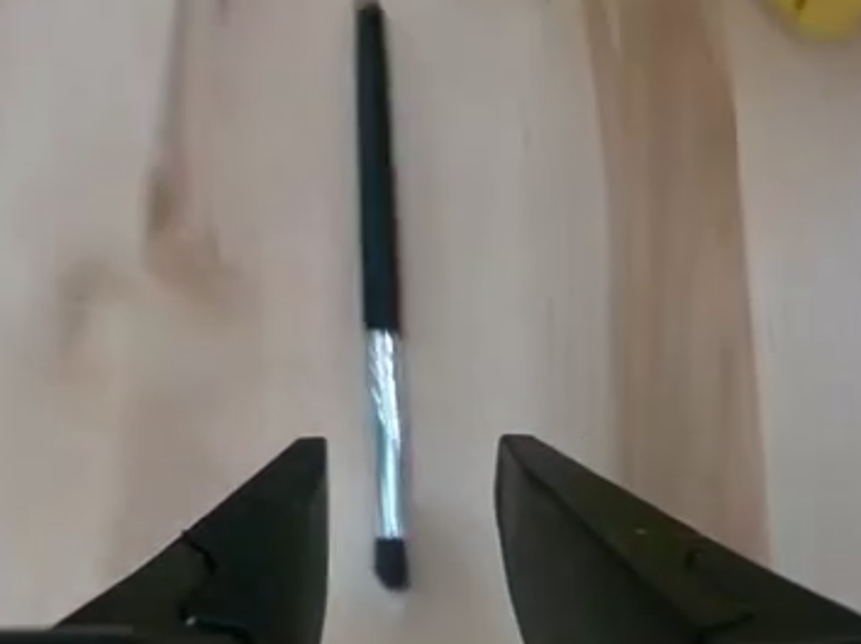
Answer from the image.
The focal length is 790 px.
Does the TCP fall short of the brush at 376,211 after 100 millimetres along its heading? True or false?
Answer:
false
What left-right shift would put the TCP in line with the brush at 376,211 (millimetres)?
Answer:
5 millimetres left or so.
